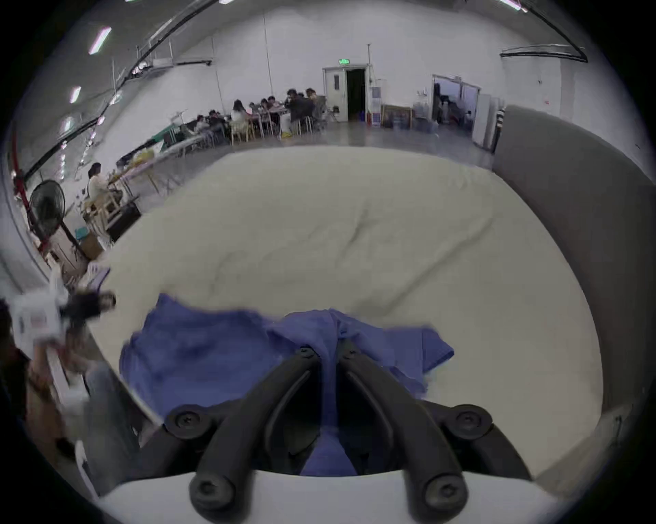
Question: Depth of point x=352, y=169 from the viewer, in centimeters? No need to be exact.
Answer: Somewhere near 79 centimeters.

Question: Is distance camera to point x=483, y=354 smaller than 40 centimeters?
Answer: yes

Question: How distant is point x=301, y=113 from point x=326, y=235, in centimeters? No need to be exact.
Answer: Around 483 centimeters.

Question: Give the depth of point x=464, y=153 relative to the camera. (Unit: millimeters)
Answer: Close to 3306 millimeters.

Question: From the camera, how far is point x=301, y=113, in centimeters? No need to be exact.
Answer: The depth is 375 centimeters.

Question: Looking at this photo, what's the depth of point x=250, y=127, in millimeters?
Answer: Depth: 4246 millimeters.

